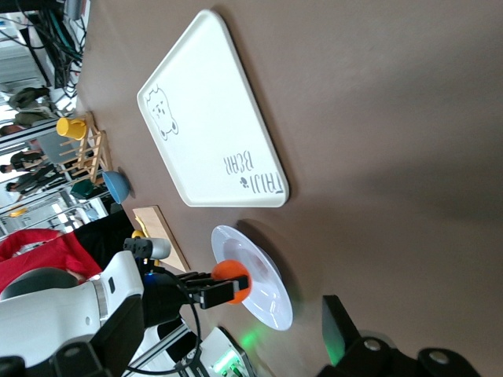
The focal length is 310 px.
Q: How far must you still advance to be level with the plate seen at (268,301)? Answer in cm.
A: 38.2cm ahead.
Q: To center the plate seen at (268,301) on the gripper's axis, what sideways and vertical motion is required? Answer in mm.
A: Move 42mm to the right and 195mm down.
